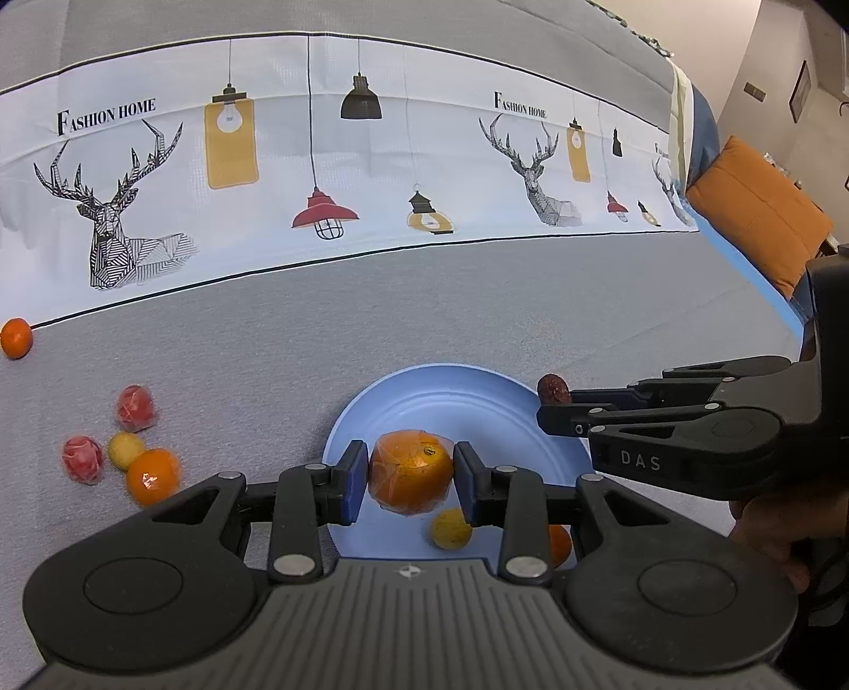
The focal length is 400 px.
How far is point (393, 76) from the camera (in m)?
0.433
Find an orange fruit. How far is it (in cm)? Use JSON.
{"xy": [154, 473], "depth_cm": 19.3}
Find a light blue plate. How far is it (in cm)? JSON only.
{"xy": [484, 408], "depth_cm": 30.9}
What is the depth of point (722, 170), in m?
0.973
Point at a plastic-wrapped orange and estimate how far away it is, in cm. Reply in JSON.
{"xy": [411, 473], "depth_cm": 14.1}
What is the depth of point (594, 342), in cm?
41.4
